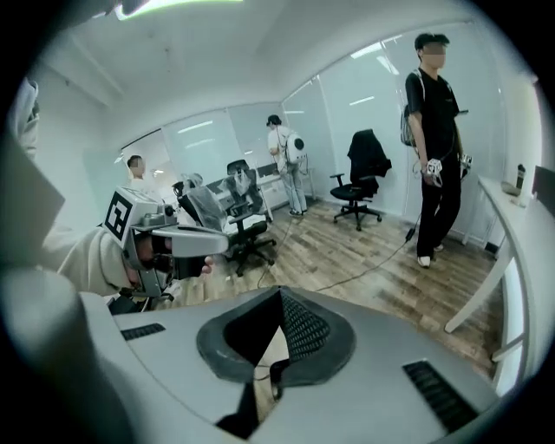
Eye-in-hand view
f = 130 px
Which object has the greater depth, the spot at pixel (x=226, y=130) or the spot at pixel (x=187, y=202)?
[A] the spot at pixel (x=226, y=130) [B] the spot at pixel (x=187, y=202)
A
When you look at this picture and think about how far things are from the camera, which would you say is nearer, the spot at pixel (x=202, y=158) or the spot at pixel (x=251, y=146)?
[A] the spot at pixel (x=251, y=146) [B] the spot at pixel (x=202, y=158)
B
What's the camera depth reading for the spot at pixel (x=382, y=159)?
[A] 0.27m [B] 0.58m [C] 1.24m [D] 2.62m
C
Can you tell how far the spot at pixel (x=209, y=186) is from the camera?
[A] 4.50m [B] 2.27m
B
How far do you reckon the spot at pixel (x=202, y=158) is from the spot at pixel (x=225, y=161)?
[A] 0.22m [B] 0.12m [C] 0.43m
C
Checking: how far is the spot at pixel (x=225, y=161) from my camera right now?
[A] 1.15m [B] 2.27m
B
